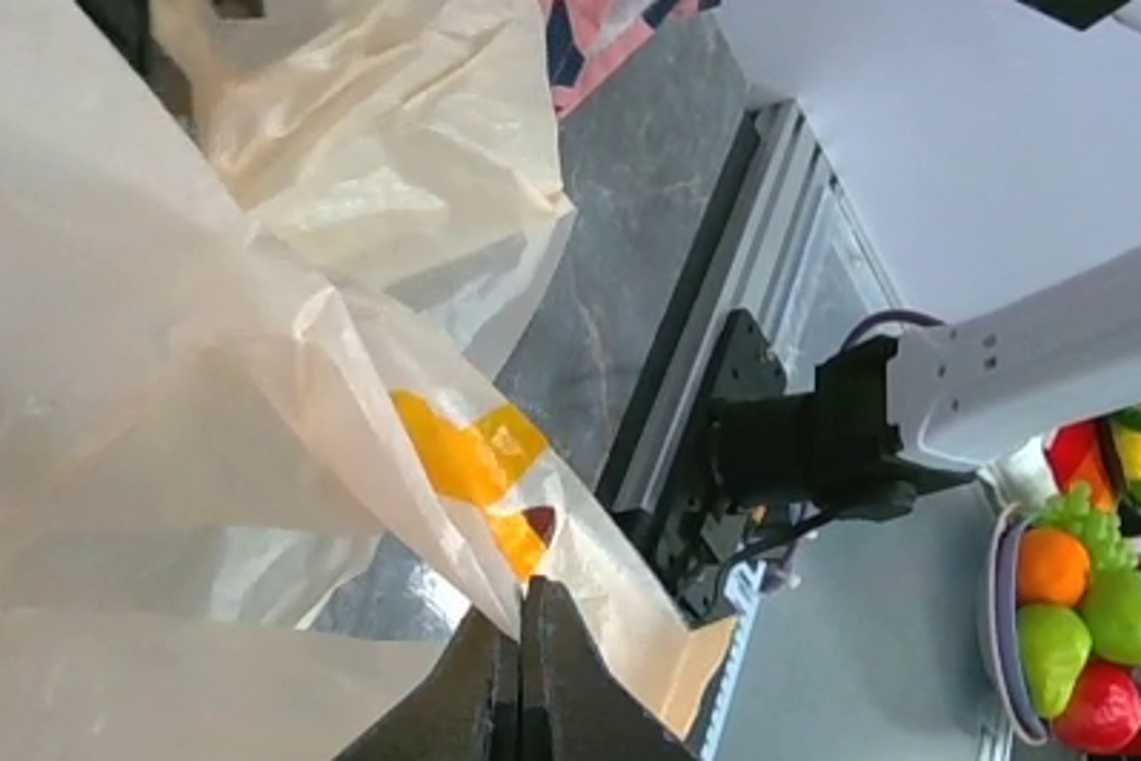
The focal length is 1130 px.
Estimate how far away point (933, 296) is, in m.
0.931
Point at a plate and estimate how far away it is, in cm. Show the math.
Position in the image: (996, 627)
Endpoints: (998, 520), (1019, 739)
Span in pixels = √((1019 - 998)² + (739 - 520)²) = 220 px
Actual span ≈ 19.1 cm
Distance from the camera = focal length · actual span / span in pixels = 1130 · 19.1 / 220 = 98.1 cm
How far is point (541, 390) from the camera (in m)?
0.554
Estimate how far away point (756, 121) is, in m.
0.828
